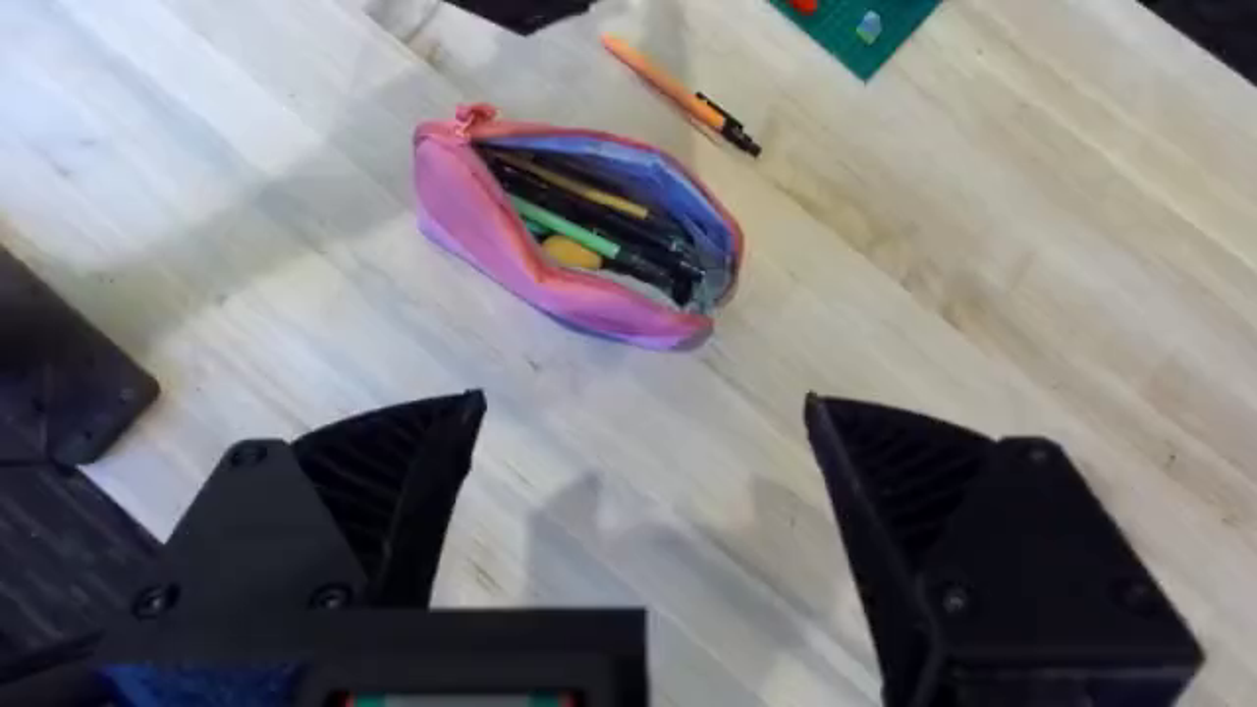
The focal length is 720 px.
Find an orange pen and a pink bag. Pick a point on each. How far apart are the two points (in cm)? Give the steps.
Orange pen: pixel (700, 107), depth ≈ 52.5 cm
Pink bag: pixel (468, 218), depth ≈ 45.0 cm
Difference across the image ≈ 17.9 cm
Depth difference = 52.5 − 45.0 = 7.5 cm
Distance = √(difference across the image² + depth difference²) = √(17.9² + 7.5²) = 19.4 cm
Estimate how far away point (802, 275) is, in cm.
51.4
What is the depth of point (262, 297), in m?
0.490
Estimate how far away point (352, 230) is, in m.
0.502
